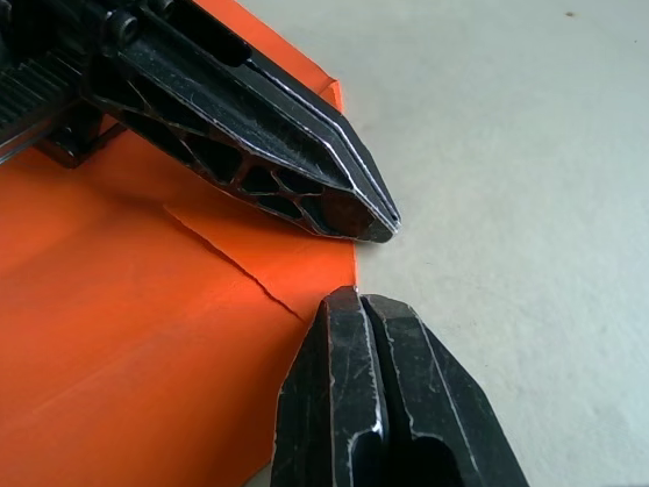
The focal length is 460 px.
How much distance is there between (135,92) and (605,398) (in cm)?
11.4

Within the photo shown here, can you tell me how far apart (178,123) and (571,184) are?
0.356ft

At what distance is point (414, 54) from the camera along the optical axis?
0.518 feet

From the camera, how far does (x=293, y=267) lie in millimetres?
107

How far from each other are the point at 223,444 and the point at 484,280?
0.07 m

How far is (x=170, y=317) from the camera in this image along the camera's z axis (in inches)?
3.76

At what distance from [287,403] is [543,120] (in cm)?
12.7

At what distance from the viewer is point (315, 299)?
0.10m

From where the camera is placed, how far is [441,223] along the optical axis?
0.374ft

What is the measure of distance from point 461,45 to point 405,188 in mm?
79

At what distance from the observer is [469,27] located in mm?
173

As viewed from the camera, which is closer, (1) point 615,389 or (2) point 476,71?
(1) point 615,389

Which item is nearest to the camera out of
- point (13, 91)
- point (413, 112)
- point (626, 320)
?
point (13, 91)

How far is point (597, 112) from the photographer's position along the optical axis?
14.9cm

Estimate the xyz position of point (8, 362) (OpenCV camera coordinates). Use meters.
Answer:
(-0.060, 0.023, 0.086)

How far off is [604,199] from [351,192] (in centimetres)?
8.2

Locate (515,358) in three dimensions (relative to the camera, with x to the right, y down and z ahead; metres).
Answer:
(0.042, 0.025, 0.098)

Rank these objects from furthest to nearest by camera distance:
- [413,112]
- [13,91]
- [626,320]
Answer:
1. [413,112]
2. [626,320]
3. [13,91]

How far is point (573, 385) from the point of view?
0.309 ft

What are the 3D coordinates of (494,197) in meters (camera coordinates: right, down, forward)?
(0.046, -0.013, 0.123)

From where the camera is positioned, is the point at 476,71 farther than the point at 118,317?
Yes

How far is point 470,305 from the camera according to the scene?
10.3 cm

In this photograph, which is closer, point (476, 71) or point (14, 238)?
point (14, 238)
